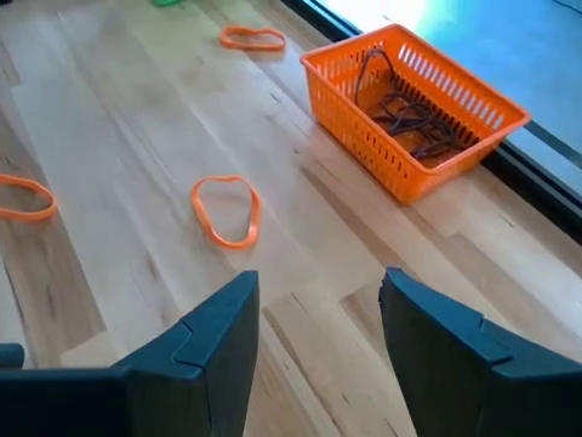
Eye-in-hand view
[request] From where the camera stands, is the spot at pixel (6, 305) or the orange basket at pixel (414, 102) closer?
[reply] spot at pixel (6, 305)
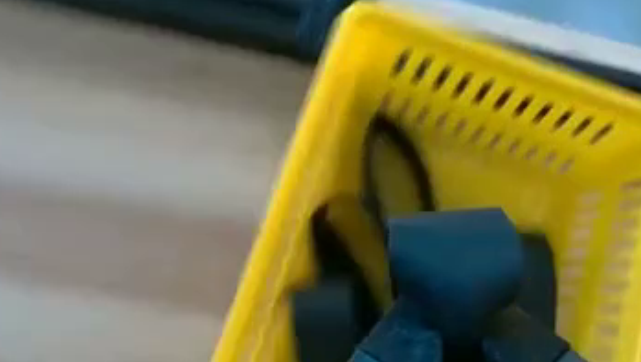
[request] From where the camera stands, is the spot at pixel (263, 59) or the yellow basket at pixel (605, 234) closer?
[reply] yellow basket at pixel (605, 234)
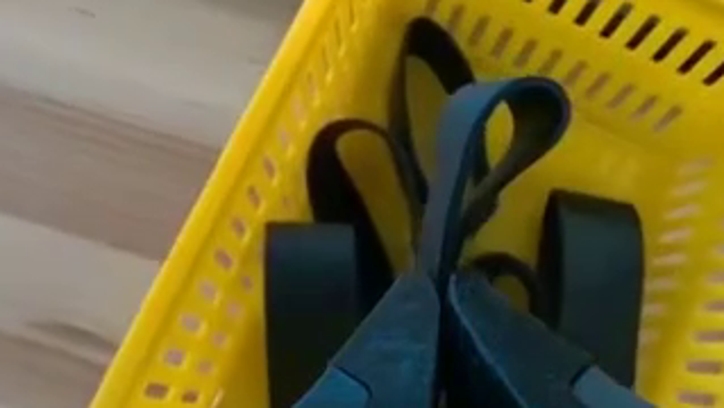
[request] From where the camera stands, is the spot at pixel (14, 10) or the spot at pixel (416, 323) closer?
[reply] spot at pixel (416, 323)
